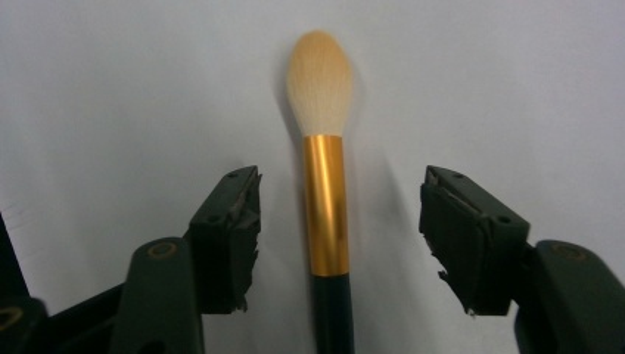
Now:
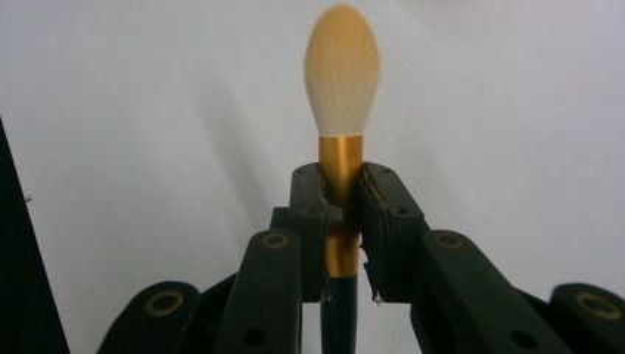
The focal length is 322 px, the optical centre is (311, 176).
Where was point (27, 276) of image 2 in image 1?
out of view
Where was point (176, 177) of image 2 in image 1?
[194, 67]
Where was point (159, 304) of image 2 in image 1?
on the gripper
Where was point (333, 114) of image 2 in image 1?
moved
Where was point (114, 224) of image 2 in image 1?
[99, 133]
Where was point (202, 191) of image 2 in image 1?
[234, 92]
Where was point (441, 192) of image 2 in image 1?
[603, 130]
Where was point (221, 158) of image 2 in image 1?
[266, 43]
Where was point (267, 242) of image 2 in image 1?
on the gripper
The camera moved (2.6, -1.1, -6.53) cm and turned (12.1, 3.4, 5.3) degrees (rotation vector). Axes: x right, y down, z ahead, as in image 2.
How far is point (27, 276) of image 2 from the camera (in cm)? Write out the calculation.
In image 1: out of view, so can't triangulate
Depth by eye ≈ 16.1 cm
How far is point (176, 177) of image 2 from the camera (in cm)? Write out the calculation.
In image 1: (194, 67)
Lens distortion: small
Corrected for the turn = (194, 67) rotated by (-12.1, -3.4, -5.3) degrees = (171, 149)
Parallax in y = 149 - 177 = -28 px
Pixels from centre = 149 - 176 = -27 px
Depth = (focal length · move down - pixels from centre · move ahead) / parallax = (322 · (-1.1) - (-27) · (-6.53)) / (-28) = (-354.2 - 176.31) / (-28) = -530.51 / (-28) = 18.9 cm
